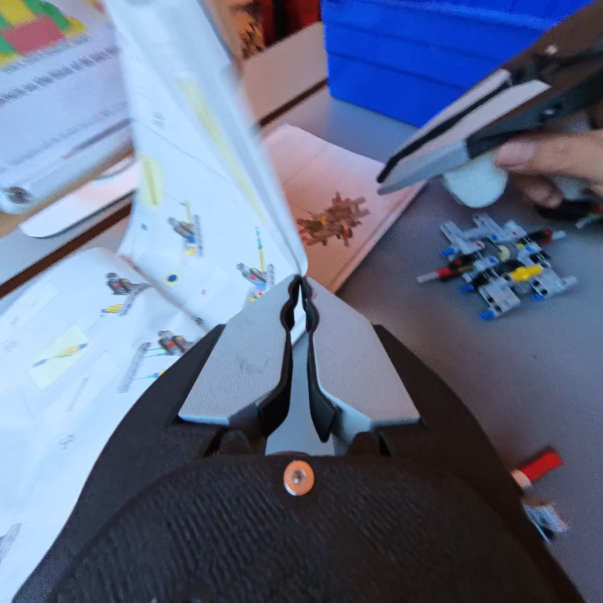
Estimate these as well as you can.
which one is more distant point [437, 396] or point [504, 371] point [504, 371]
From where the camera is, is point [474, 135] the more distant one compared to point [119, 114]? no
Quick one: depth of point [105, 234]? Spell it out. two hundred sixty-five millimetres
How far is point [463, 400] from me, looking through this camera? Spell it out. one hundred seventy millimetres
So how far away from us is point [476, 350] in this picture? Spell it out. one hundred eighty-four millimetres
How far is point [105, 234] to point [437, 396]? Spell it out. three hundred twenty-six millimetres
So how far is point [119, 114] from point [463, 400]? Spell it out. three hundred fifty-three millimetres
